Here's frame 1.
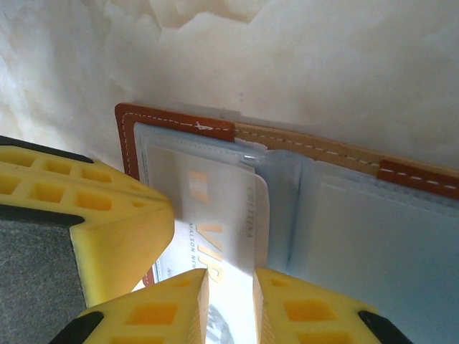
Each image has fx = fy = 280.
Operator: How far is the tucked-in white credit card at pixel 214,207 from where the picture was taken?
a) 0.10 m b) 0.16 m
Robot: a
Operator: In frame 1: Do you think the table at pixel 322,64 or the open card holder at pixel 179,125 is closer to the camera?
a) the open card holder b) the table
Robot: b
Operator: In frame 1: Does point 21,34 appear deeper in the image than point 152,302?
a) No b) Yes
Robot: b
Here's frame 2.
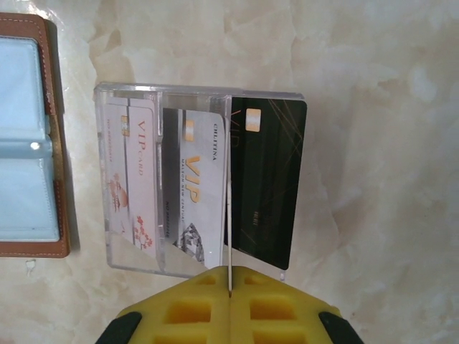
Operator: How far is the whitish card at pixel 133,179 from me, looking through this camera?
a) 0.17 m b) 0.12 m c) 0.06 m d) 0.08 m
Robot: a
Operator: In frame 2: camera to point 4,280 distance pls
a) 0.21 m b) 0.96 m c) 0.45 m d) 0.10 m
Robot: a
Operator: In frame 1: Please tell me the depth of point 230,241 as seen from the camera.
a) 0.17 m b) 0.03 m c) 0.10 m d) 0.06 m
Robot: c
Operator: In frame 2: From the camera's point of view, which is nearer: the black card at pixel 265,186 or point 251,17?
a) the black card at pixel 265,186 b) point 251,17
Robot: a
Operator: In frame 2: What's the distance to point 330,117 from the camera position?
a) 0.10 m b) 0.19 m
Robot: b
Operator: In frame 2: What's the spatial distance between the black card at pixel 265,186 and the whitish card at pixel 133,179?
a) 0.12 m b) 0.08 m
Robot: b
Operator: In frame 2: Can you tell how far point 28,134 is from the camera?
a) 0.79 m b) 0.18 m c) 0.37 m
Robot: b
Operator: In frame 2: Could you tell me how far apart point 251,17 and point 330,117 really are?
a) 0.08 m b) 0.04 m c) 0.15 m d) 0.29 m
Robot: a
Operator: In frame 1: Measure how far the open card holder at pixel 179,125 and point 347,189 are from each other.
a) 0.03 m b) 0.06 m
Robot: b
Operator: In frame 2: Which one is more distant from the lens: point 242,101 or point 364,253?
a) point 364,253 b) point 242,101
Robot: a
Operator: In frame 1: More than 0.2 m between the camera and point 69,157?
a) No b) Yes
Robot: a
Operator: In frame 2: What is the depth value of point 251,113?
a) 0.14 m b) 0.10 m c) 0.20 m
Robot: a
